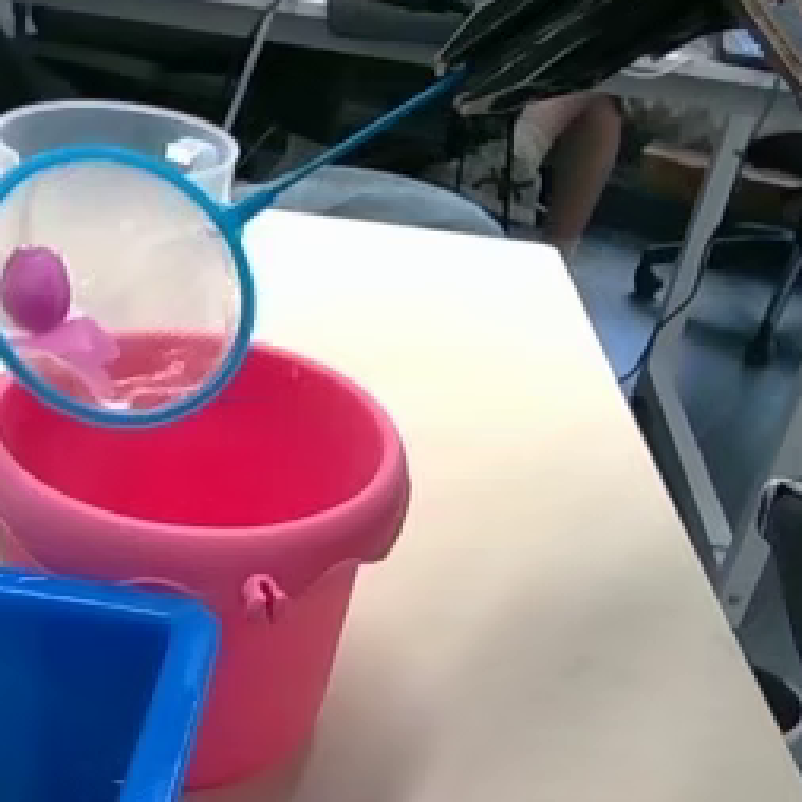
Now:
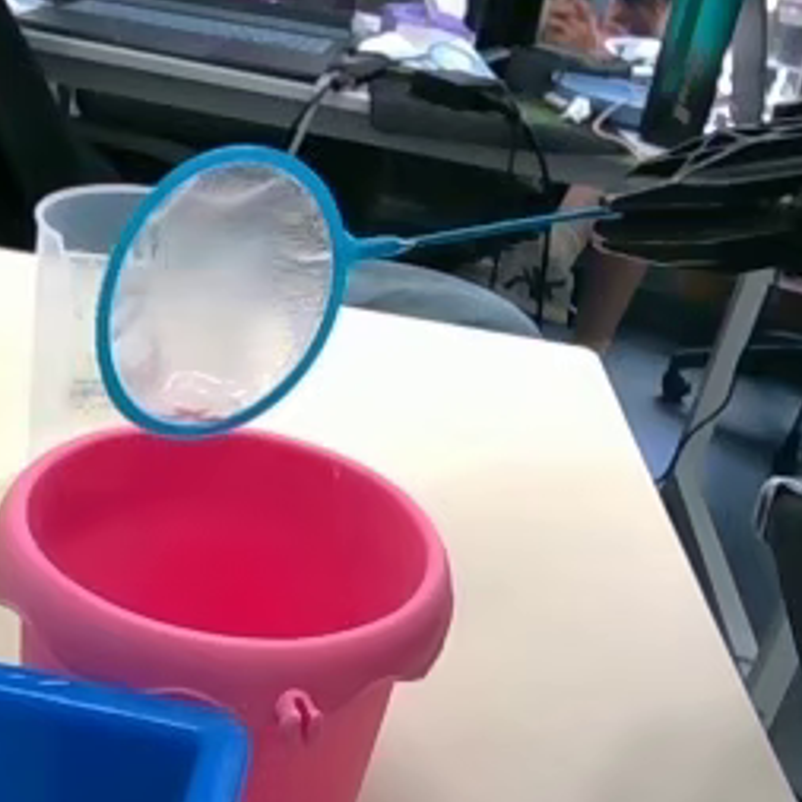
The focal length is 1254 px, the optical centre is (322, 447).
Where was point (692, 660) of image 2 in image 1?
[651, 539]
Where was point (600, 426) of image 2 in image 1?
[563, 322]
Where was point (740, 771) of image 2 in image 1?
[700, 646]
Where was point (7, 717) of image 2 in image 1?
out of view
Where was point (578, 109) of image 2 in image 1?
hidden
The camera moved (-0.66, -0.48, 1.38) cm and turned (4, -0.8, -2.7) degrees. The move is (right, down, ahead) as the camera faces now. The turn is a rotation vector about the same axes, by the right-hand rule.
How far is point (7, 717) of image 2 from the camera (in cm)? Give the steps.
In image 1: out of view, so can't triangulate
Depth ≈ 25.5 cm
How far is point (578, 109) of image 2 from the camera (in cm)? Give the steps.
In image 1: hidden, so can't triangulate
Depth ≈ 133.1 cm
